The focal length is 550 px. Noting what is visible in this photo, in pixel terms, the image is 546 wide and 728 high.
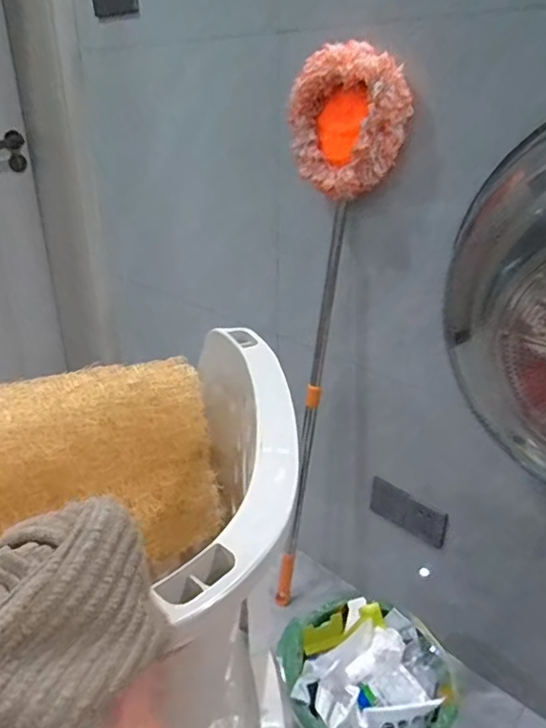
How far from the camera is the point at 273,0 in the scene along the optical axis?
98.1 centimetres

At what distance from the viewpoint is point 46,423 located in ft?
0.91

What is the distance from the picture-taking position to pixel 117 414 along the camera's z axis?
285 millimetres

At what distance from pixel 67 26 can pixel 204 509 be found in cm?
140.8

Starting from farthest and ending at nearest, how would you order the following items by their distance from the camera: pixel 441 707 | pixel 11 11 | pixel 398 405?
pixel 11 11
pixel 398 405
pixel 441 707

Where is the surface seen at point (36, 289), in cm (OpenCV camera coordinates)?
(-72.2, -22.8, 168.4)

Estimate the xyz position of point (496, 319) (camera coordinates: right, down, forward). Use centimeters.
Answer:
(29.3, -5.8, 72.3)

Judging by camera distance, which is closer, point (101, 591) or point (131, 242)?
point (101, 591)

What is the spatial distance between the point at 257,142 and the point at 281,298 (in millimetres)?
312

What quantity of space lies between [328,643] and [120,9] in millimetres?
1352

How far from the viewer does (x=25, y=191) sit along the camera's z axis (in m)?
1.62

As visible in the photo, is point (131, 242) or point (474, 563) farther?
point (131, 242)

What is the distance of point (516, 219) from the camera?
0.85 meters

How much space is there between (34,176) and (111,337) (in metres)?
0.53

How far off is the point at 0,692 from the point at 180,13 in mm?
1278

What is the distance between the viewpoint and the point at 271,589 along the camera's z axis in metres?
1.26

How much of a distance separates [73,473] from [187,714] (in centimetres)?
12.3

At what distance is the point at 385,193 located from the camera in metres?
0.96

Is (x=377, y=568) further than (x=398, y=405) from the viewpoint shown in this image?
Yes

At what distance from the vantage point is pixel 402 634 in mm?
935

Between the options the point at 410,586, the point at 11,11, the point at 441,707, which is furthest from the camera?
the point at 11,11

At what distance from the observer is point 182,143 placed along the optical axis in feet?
3.92

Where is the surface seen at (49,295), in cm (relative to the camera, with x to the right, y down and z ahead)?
(-69.2, -21.3, 170.6)
